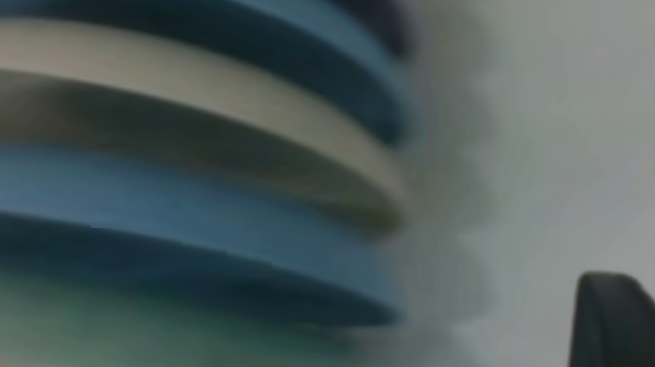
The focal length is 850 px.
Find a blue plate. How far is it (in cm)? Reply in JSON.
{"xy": [88, 217], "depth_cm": 23.0}
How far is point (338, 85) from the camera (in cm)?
29.7
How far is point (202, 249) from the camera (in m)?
0.240
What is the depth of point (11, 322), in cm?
23.0
